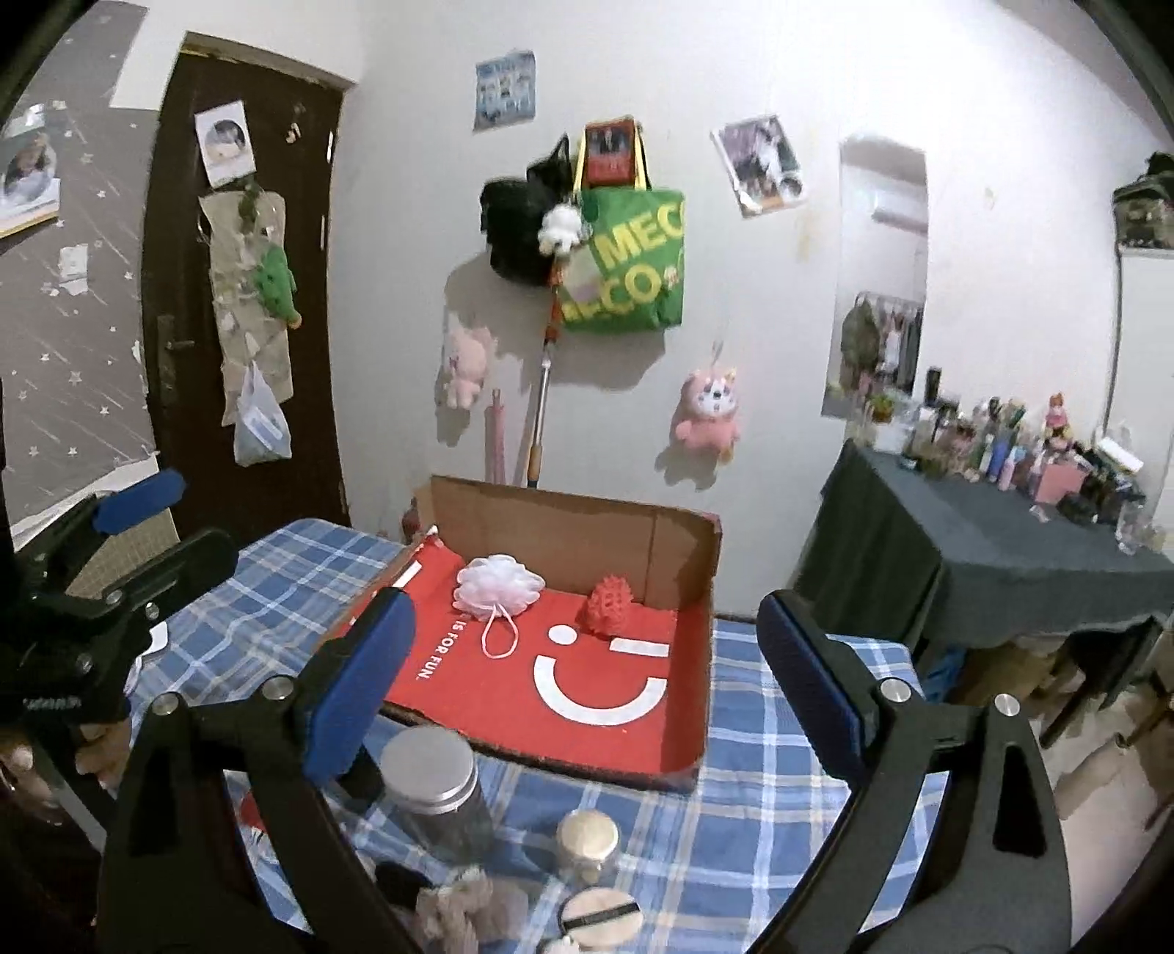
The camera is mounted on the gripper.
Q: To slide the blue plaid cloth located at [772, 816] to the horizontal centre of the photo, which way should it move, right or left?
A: left
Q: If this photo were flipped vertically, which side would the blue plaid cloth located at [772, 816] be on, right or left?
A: right
